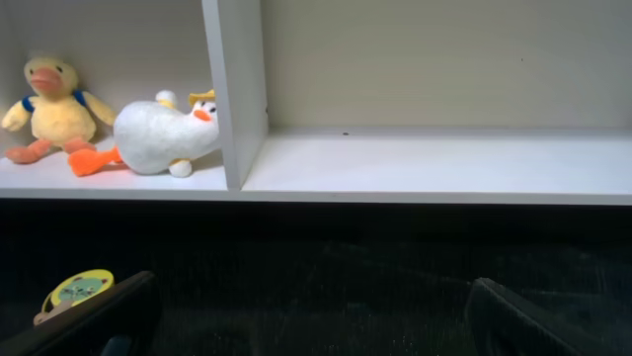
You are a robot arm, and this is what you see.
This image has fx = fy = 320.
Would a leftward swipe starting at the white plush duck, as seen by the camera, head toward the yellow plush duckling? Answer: yes
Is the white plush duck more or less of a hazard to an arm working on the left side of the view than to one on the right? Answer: more
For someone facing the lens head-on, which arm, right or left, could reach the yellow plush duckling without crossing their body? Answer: right
